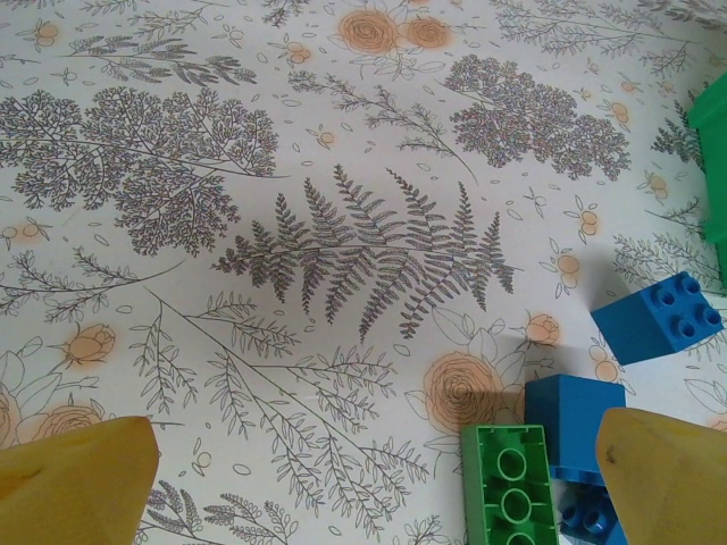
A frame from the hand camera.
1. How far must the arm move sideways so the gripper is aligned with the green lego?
right 5.9cm
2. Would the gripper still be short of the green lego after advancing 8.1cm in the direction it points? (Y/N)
N
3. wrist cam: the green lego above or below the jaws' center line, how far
down 9.2cm
